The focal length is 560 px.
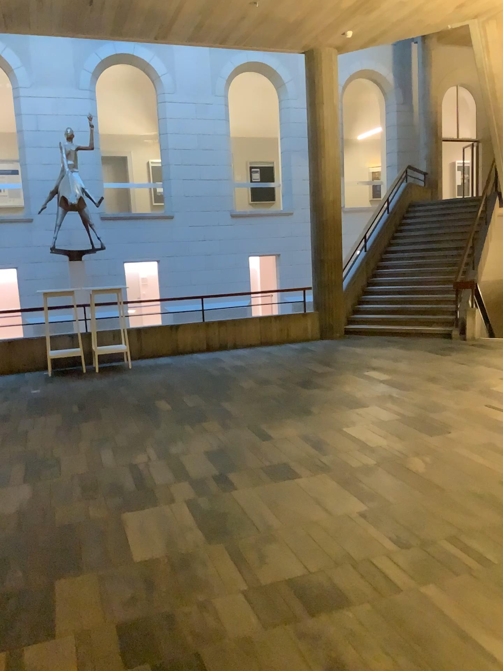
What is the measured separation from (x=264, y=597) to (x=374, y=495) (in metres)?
1.22

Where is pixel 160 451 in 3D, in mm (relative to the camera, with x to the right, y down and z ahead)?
(-725, 981, 4457)

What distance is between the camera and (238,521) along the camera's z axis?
10.6 ft

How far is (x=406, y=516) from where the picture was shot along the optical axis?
3217mm

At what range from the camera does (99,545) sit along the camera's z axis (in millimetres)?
3047

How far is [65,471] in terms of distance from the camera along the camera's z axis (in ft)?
13.5

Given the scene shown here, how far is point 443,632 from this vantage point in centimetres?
225

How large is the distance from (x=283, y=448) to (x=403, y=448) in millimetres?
924

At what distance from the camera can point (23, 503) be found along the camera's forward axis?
3619mm

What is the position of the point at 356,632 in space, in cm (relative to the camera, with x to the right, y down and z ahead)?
(43, 124, 227)

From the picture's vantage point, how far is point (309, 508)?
3.37 meters

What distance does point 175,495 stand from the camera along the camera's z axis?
143 inches

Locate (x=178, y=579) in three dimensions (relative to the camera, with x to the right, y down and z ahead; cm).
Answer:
(-35, 122, 270)

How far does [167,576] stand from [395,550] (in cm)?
116

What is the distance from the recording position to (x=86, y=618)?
8.00 ft
